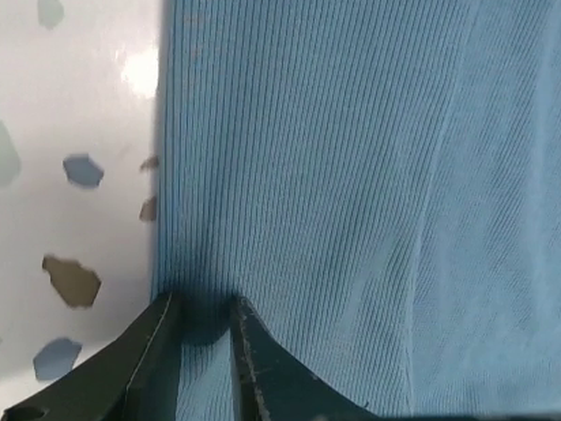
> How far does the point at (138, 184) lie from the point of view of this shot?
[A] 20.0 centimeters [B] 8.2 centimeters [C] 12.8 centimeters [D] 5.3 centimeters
C
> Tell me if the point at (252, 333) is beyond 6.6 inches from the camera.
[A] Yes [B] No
B
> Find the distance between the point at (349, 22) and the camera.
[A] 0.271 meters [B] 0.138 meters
B
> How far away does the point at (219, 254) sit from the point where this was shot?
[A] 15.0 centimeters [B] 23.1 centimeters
A
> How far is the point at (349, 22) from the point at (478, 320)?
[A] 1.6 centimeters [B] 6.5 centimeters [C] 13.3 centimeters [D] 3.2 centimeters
C
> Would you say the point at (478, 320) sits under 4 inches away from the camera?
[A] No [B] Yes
A
